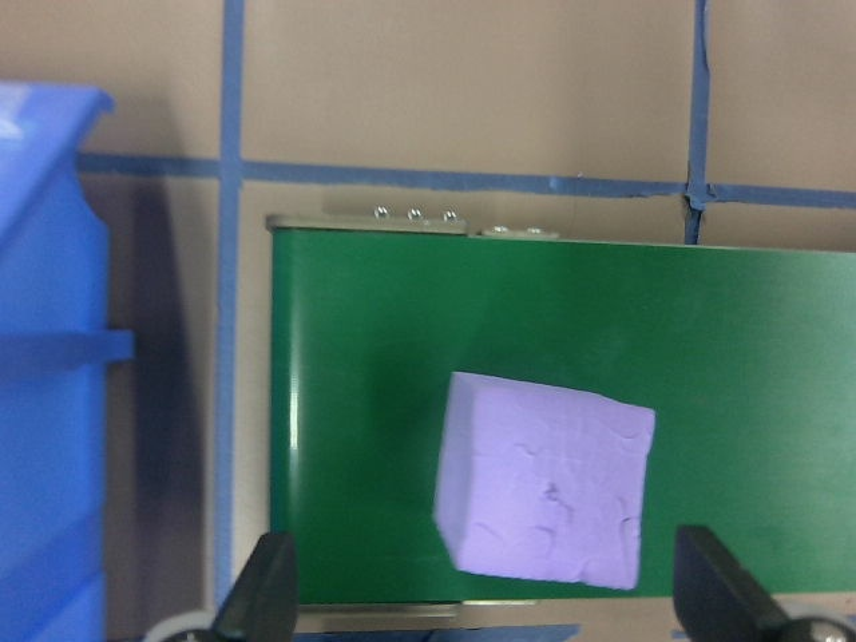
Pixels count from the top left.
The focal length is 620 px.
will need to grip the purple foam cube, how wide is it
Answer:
7.5 cm.
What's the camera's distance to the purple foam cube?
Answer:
20.4 cm.
